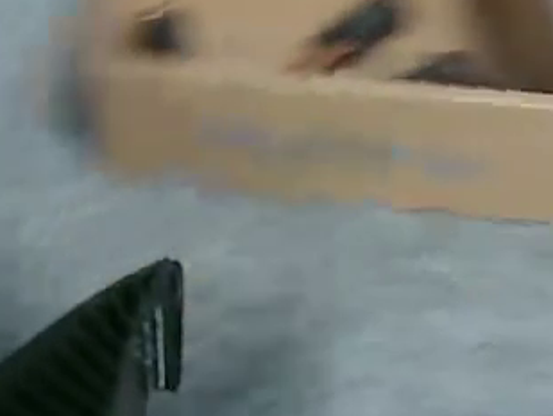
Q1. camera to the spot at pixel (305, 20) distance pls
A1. approx. 322 mm

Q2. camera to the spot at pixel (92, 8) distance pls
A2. approx. 315 mm

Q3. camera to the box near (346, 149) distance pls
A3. approx. 251 mm

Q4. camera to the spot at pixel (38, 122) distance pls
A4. approx. 270 mm

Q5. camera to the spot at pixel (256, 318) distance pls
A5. approx. 230 mm

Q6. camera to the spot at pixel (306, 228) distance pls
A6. approx. 253 mm

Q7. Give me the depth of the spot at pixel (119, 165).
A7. approx. 261 mm

